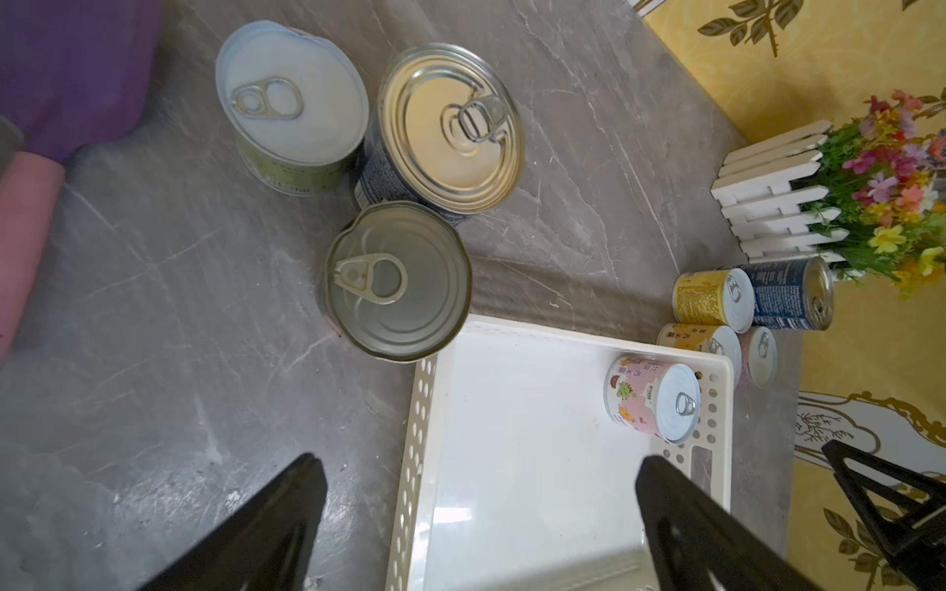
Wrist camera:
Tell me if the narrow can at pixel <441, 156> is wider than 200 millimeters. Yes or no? no
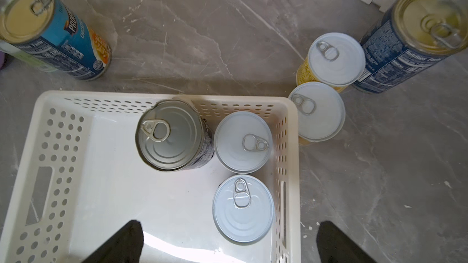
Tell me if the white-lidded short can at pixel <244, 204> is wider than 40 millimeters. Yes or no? yes
